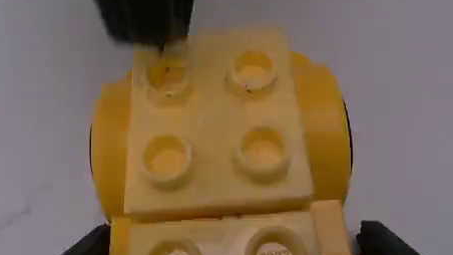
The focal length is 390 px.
Compute the distance between the fingertips and the yellow block at (216, 145). (Unit: centimetres)
Answer: 3.8 cm
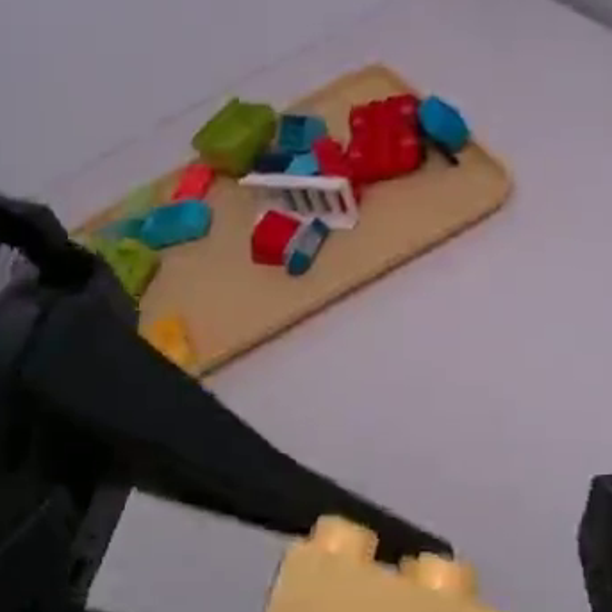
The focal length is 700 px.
Compute the distance between the fingertips and the small yellow block at (168, 334). (Unit: centimetres)
Answer: 43.1 cm
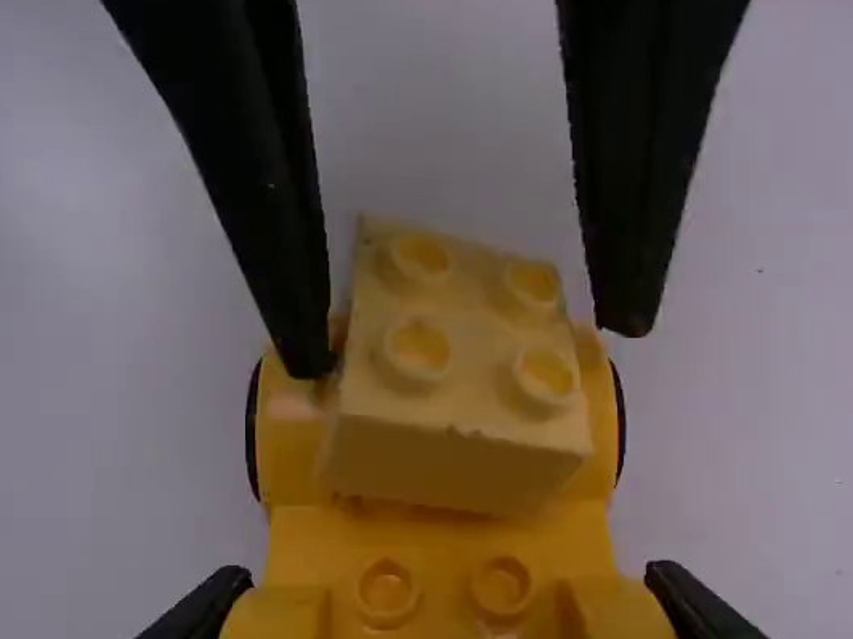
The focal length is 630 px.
Compute the distance between the fingertips and the yellow block at (462, 412). (Unit: centimetres)
Answer: 3.4 cm
